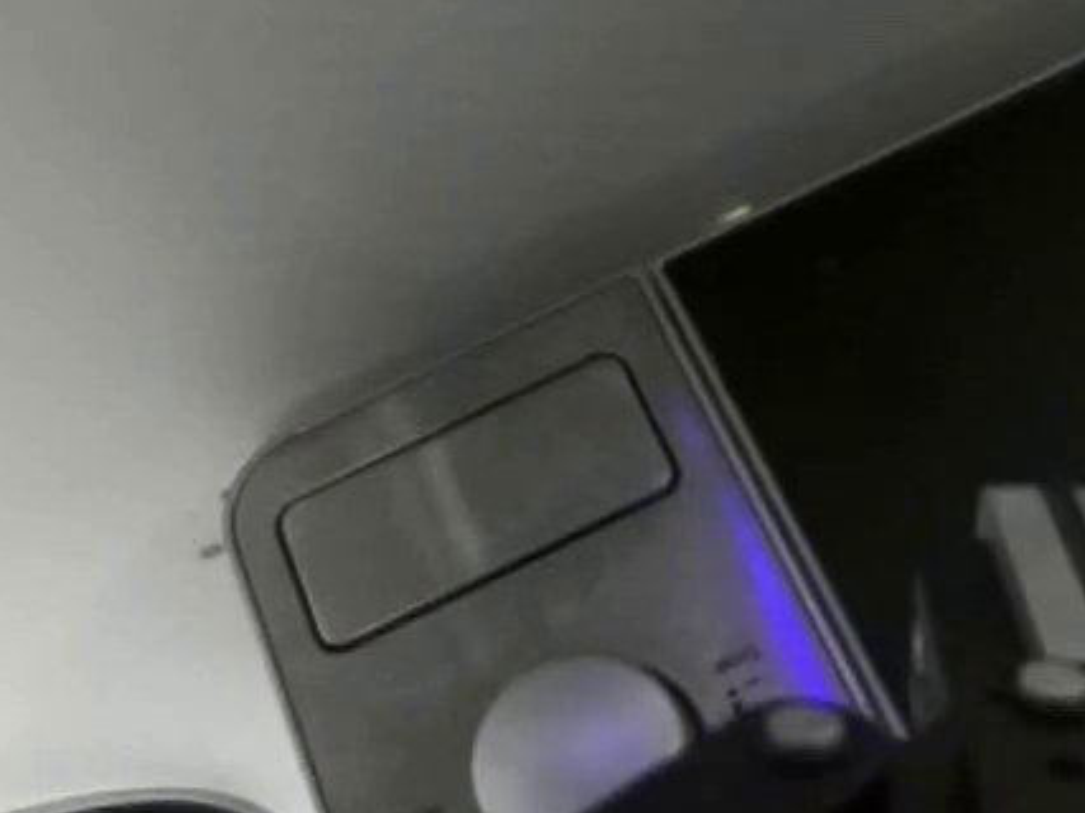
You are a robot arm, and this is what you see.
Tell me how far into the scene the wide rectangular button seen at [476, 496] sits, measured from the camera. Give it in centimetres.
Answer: 26.7cm
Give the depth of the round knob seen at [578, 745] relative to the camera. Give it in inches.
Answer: 9.4in
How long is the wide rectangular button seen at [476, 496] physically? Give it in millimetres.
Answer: 60mm
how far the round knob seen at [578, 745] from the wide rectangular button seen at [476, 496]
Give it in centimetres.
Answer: 4.7cm
